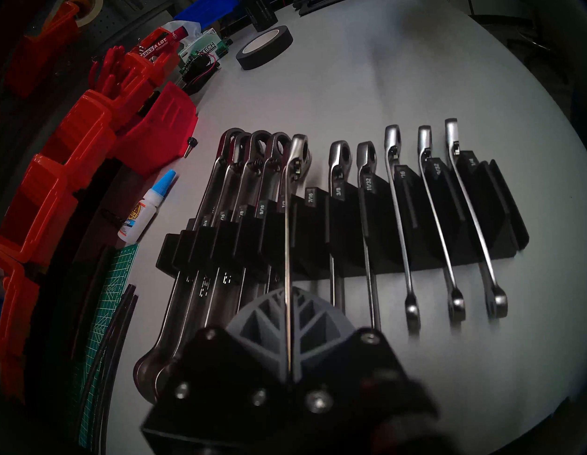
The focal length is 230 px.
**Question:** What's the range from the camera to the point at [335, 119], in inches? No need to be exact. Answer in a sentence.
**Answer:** Measured from the camera, the point at [335, 119] is 8 inches away.

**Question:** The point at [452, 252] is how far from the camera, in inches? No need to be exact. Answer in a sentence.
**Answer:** Relative to the camera, the point at [452, 252] sits at a depth of 4 inches.

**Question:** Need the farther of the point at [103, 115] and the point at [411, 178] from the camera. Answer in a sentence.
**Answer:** Of the point at [103, 115] and the point at [411, 178], the more remote from the camera is the point at [103, 115].

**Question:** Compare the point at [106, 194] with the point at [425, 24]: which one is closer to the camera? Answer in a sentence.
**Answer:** For the point at [106, 194] versus the point at [425, 24], closer to the camera is the point at [425, 24].

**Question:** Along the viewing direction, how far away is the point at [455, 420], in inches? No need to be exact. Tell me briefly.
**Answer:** The point at [455, 420] is at a depth of 3 inches.

